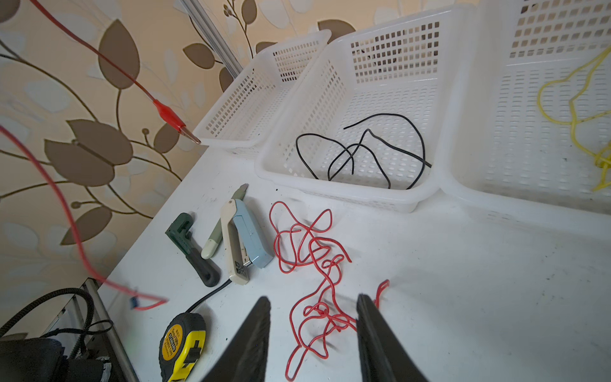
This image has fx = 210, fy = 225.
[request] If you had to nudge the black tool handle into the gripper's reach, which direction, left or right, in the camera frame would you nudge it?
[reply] right
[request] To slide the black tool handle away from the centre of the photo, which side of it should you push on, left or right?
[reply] right
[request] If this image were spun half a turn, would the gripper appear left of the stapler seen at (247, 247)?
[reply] yes
